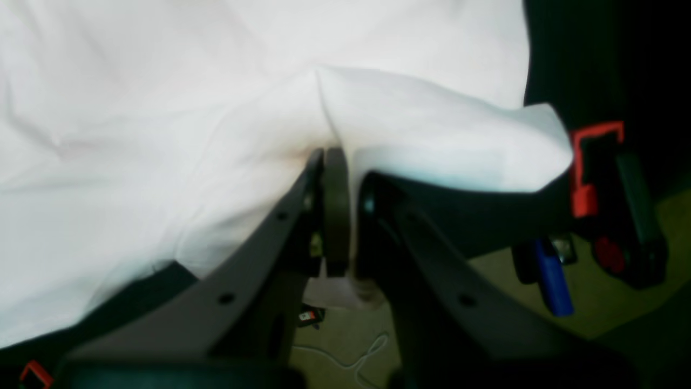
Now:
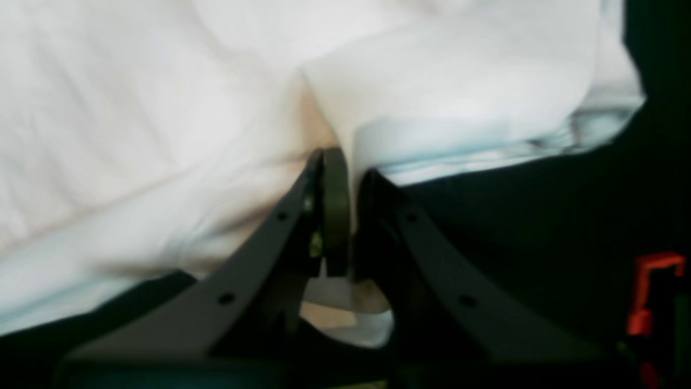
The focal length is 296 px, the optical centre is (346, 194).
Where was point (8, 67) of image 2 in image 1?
out of view
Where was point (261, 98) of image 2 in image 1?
out of view
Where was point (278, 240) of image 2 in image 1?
on the gripper
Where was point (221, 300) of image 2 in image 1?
on the gripper
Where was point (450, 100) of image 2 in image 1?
out of view
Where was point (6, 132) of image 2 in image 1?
out of view
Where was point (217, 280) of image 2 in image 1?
on the gripper
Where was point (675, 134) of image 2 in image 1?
out of view
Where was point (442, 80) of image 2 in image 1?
out of view
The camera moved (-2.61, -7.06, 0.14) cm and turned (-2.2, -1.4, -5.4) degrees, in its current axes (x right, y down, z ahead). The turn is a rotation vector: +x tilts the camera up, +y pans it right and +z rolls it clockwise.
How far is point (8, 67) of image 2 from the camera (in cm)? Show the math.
Same point in image 1: out of view, so can't triangulate
Depth: about 15.8 cm
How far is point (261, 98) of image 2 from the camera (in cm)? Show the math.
Same point in image 1: out of view, so can't triangulate
Depth: about 14.2 cm
